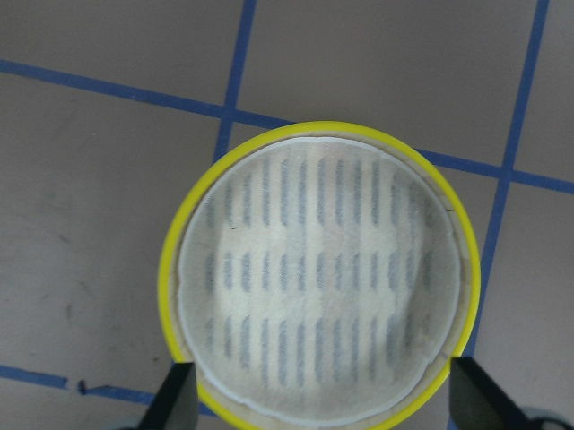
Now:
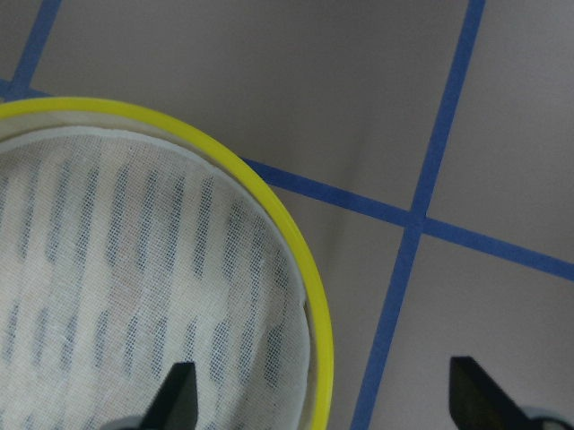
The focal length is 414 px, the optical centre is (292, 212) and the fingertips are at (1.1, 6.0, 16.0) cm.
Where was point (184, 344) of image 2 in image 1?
[373, 268]
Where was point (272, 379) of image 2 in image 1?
[429, 284]
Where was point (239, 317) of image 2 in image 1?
[405, 248]
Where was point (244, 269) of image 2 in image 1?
[405, 217]
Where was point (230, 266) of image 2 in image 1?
[396, 217]
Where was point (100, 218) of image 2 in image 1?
[311, 194]
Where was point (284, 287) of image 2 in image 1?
[433, 226]
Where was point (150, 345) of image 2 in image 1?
[352, 270]
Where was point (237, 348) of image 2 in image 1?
[405, 267]
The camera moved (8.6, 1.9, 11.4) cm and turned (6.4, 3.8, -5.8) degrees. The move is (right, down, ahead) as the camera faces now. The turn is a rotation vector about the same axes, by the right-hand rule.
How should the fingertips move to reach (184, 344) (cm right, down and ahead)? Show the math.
Match in image 1: (373, 268)
Lens distortion: small
Without the rotation = (373, 268) rotated by (-6.4, -3.8, 5.8) degrees = (338, 322)
Shift in x = 338 − 184 = 154 px
Pixels from centre = 338 − 292 = 46 px
Depth = (focal length × move right − pixels from centre × move ahead) ÷ shift = (414 × 8.6 − 46 × 11.4) ÷ 154 = (3560.4 − 524.4) ÷ 154 = 3036 ÷ 154 = 19.7 cm
Right of the camera = (x − centre x) × depth ÷ focal length = (184 − 292) × 19.7 ÷ 414 = -5.1 cm
Down from the camera = (y − centre y) × depth ÷ focal length = (344 − 212) × 19.7 ÷ 414 = 6.3 cm
Offset = (right, down, depth) − fingertips = (-5.1, 6.3, 19.7) − (1.1, 6.0, 16.0) = (-6.2, 0.3, 3.7) cm
Would the fingertips close on that exact spot? no
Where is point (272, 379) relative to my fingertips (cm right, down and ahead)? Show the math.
Match in image 1: (429, 284)
Lens distortion: small
Without the rotation = (429, 284) rotated by (-6.4, -3.8, 5.8) degrees = (392, 343)
Shift in x = 392 − 272 = 120 px
Pixels from centre = 392 − 292 = 100 px
Depth = (focal length × move right − pixels from centre × move ahead) ÷ shift = (414 × 8.6 − 100 × 11.4) ÷ 120 = (3560.4 − 1140) ÷ 120 = 2420.4 ÷ 120 = 20.2 cm
Right of the camera = (x − centre x) × depth ÷ focal length = (272 − 292) × 20.2 ÷ 414 = -1.0 cm
Down from the camera = (y − centre y) × depth ÷ focal length = (379 − 212) × 20.2 ÷ 414 = 8.1 cm
Offset = (right, down, depth) − fingertips = (-1.0, 8.1, 20.2) − (1.1, 6.0, 16.0) = (-2.1, 2.1, 4.2) cm
Would the fingertips close on that exact spot? no
